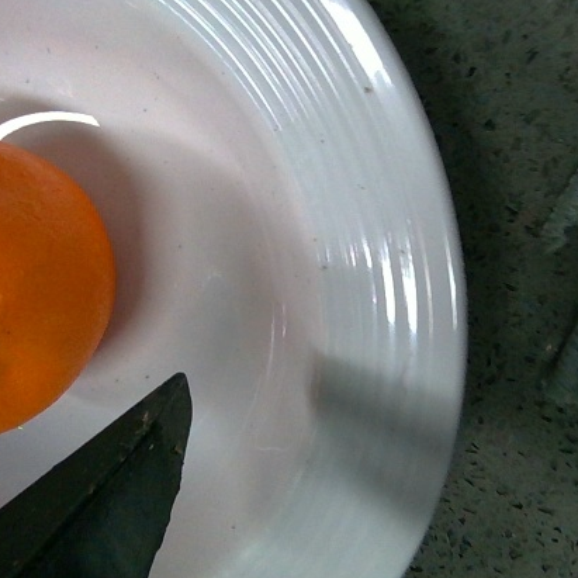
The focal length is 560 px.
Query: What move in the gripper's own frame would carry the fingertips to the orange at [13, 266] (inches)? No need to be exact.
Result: Roughly 3 in left, 1 in up and 1 in forward.
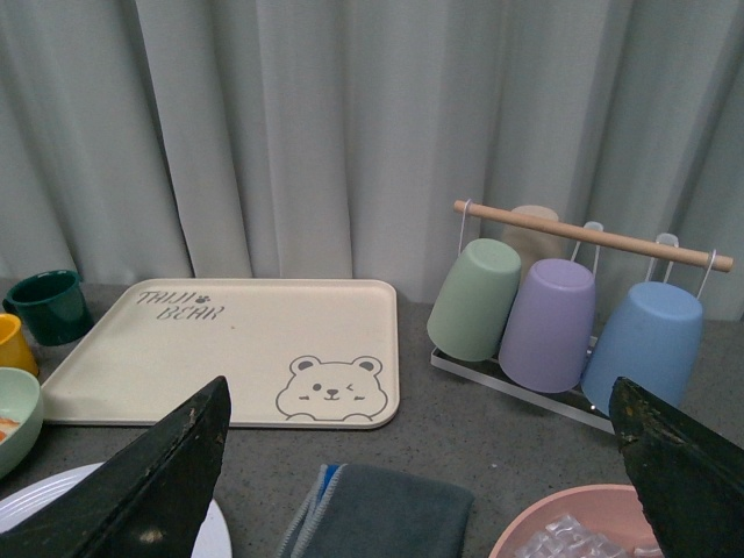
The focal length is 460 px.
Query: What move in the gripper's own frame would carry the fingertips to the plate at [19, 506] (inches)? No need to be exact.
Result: Roughly 11 in left, 10 in down and 6 in forward.
